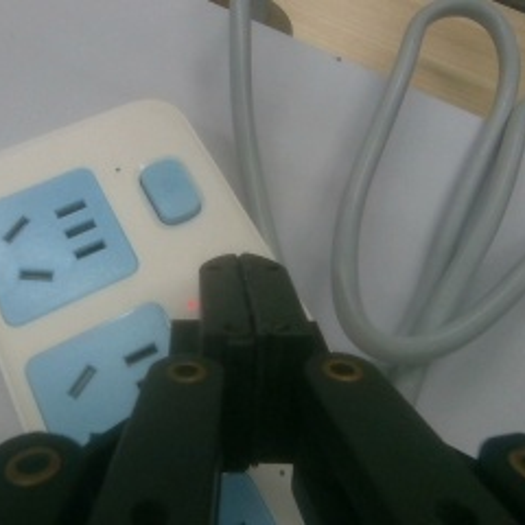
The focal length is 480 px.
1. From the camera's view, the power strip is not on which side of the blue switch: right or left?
right
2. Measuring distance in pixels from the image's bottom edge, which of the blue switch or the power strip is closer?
the power strip
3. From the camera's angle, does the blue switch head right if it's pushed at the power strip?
no
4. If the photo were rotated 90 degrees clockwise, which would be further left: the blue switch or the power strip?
the power strip
